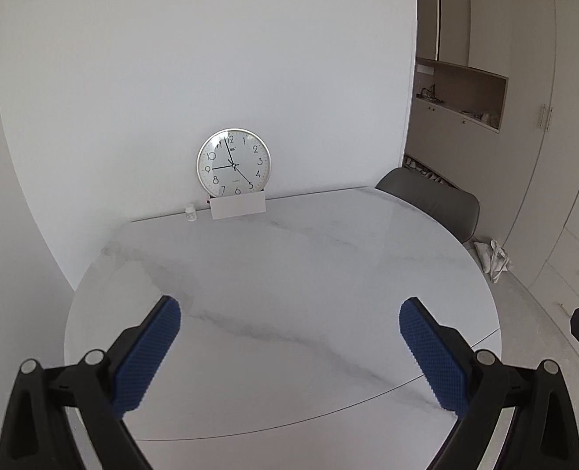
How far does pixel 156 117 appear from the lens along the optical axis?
2.425 ft

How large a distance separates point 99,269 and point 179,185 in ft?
1.34

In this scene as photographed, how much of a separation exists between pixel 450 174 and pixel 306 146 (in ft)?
6.08

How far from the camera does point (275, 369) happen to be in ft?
1.65

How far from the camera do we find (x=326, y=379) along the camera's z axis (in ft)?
1.58

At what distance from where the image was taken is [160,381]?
46.0cm

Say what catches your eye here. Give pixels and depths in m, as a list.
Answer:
- small white bottle [191, 212]: 0.905 m
- round wall clock [234, 162]: 0.882 m
- white card [238, 207]: 0.923 m
- round white marble table [294, 258]: 0.768 m
- grey chair [431, 199]: 0.993 m

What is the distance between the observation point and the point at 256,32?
2.196 feet

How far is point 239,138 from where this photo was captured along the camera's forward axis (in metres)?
0.85

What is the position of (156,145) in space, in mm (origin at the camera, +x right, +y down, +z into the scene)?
(-445, -297, 793)

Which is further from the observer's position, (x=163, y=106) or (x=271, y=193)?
(x=271, y=193)

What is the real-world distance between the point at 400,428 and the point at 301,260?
510mm

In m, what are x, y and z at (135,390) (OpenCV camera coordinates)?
(-0.054, 0.055, 0.072)

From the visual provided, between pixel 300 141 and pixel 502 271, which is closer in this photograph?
pixel 300 141

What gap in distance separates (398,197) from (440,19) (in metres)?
2.02

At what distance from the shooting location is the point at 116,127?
0.70m

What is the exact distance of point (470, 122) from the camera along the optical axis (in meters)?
1.74

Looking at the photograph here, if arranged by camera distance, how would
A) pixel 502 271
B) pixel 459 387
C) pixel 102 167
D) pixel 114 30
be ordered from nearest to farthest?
pixel 459 387
pixel 114 30
pixel 102 167
pixel 502 271
